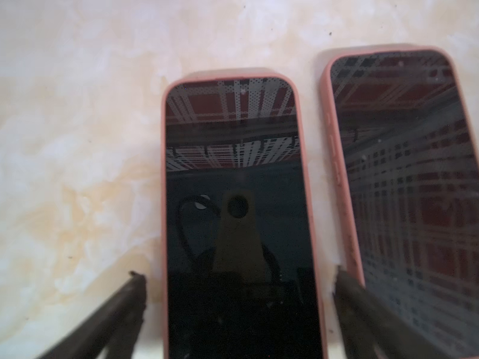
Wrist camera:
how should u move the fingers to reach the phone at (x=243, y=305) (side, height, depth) right by 0.003 m, down by 0.006 m and back by 0.003 m
